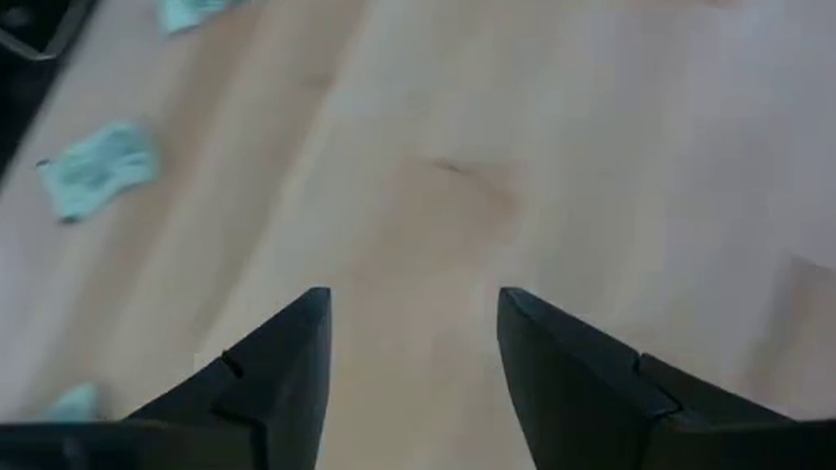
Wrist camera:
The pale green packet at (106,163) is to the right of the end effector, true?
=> no
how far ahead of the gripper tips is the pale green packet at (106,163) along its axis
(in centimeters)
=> 13.8 centimeters
